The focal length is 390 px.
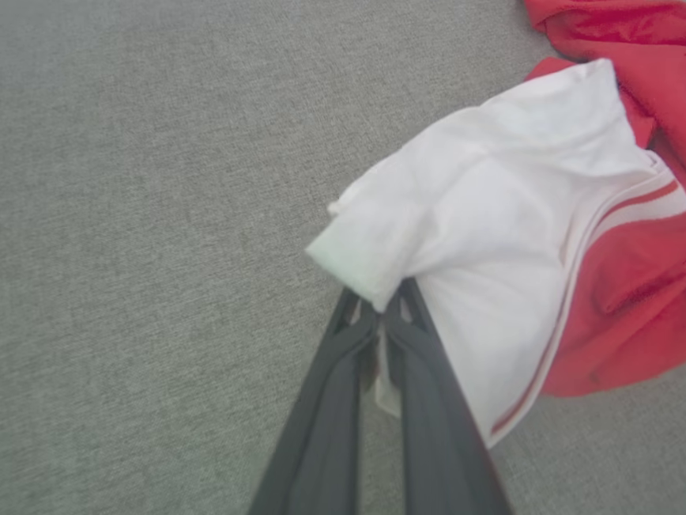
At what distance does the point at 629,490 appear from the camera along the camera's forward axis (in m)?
0.144

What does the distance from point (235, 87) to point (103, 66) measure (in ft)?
0.259

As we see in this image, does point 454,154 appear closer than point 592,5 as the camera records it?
Yes

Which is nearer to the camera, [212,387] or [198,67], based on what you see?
[212,387]

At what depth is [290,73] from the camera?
22.1 centimetres

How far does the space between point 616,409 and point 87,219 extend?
25.0cm

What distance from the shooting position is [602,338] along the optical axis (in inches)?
4.97

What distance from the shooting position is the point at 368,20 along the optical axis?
24.1 cm

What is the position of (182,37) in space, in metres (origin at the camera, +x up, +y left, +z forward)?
(0.131, 0.095, 0.238)

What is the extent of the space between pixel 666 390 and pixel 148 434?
217mm

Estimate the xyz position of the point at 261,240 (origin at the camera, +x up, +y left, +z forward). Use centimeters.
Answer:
(0.8, 3.6, 18.0)

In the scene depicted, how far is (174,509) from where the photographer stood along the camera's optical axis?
14.5 cm

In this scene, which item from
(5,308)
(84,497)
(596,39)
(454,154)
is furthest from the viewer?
(596,39)

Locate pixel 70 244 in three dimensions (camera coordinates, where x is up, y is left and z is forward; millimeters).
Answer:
(6, 118, 184)

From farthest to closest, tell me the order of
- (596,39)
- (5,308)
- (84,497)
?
(596,39)
(5,308)
(84,497)

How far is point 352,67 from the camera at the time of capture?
8.72 inches

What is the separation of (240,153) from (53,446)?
14.0cm

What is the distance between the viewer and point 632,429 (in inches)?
5.92

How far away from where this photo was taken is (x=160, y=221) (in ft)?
0.611

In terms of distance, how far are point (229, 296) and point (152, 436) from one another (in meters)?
0.057

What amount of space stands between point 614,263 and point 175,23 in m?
0.276

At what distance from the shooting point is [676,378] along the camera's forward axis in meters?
0.156

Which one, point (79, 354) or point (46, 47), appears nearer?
point (79, 354)
